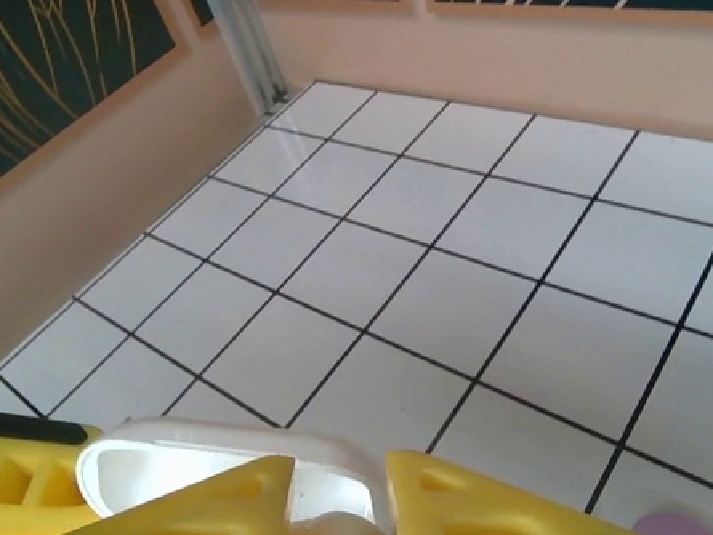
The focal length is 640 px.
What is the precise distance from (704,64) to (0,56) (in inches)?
24.78

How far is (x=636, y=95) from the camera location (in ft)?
1.851

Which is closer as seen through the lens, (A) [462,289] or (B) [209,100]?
(A) [462,289]

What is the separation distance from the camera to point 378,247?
22.26 inches

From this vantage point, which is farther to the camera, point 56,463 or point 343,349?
point 343,349

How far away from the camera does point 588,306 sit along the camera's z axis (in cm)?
46.5

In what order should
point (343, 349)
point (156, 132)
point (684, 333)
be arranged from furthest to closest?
1. point (156, 132)
2. point (343, 349)
3. point (684, 333)

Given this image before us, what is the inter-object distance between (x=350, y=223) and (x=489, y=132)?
17.2 centimetres

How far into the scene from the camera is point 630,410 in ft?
1.323

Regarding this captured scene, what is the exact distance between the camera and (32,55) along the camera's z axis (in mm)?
613

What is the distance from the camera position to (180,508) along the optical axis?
73 mm

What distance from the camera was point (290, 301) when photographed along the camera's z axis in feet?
1.794

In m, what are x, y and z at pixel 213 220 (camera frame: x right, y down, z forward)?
(-0.150, -0.050, 0.658)

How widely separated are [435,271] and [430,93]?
269 mm

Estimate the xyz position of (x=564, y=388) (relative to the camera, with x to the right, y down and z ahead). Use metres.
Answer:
(0.137, 0.080, 0.425)

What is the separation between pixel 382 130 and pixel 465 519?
645mm

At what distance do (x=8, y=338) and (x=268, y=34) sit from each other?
18.75 inches

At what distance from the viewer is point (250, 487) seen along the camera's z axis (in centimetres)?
8.0

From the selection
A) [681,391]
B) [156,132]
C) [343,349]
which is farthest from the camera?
[156,132]

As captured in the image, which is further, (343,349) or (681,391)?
(343,349)

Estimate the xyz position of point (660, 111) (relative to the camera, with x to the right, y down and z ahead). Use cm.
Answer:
(26.7, -13.7, 56.2)

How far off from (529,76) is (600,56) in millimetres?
72

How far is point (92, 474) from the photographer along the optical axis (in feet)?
0.377
